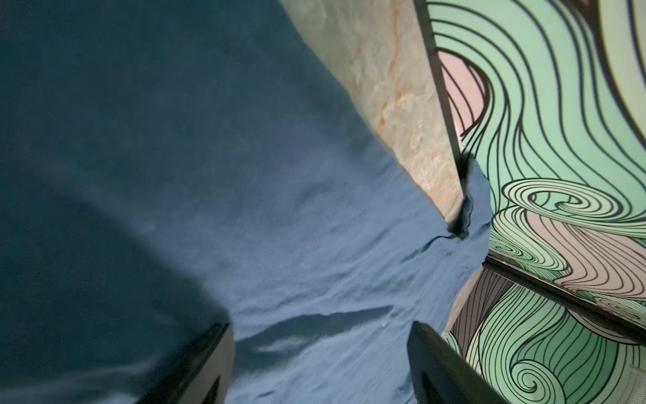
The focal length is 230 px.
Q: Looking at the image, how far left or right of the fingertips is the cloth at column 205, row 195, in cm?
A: 3.6cm to the left
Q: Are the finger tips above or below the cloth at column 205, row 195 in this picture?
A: below
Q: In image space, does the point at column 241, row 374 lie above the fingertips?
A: no
